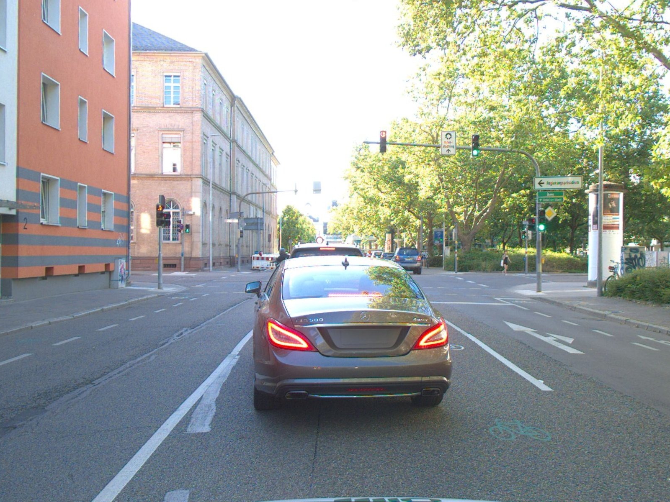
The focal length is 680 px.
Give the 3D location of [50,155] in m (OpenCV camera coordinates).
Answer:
(-8.31, -2.66, 19.97)

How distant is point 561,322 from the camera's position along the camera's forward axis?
1521 centimetres

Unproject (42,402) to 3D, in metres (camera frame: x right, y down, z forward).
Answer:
(-3.03, 1.50, 7.11)

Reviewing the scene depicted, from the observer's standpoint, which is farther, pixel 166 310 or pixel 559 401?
pixel 166 310

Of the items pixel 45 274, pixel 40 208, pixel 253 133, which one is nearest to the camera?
pixel 40 208

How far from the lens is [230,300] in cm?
2141

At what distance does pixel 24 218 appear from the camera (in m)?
18.3

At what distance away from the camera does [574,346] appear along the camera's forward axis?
1130 centimetres

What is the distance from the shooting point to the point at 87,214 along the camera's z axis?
2292 centimetres

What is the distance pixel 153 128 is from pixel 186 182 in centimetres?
398

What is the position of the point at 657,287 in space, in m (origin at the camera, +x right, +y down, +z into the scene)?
(9.06, 0.97, 18.76)

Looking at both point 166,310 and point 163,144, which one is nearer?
point 166,310

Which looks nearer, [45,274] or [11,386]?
[11,386]

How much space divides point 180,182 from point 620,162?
99.9 feet

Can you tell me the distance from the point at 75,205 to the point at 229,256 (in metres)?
34.1

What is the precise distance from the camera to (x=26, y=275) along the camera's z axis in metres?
18.4

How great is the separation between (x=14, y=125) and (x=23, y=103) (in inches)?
29.7

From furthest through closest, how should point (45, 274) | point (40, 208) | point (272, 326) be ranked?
1. point (45, 274)
2. point (40, 208)
3. point (272, 326)

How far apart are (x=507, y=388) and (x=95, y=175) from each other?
19.4 metres

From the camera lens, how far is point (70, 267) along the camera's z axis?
21.5m

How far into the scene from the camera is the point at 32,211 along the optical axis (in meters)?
18.6

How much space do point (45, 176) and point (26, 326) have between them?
24.4ft

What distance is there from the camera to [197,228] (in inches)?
1744
